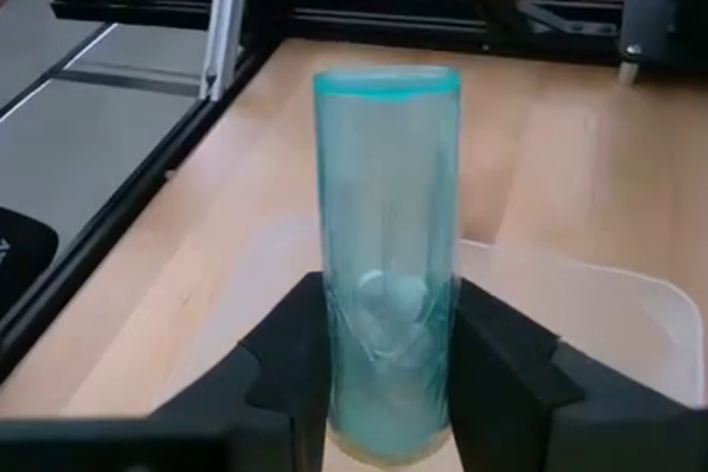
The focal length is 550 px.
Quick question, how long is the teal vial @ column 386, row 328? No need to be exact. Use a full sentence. The true length of the teal vial @ column 386, row 328, not its pixel size, is 3 inches.
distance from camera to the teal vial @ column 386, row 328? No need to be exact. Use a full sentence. The distance from the camera to the teal vial @ column 386, row 328 is 4 inches.
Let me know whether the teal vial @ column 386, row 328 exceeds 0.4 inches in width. yes
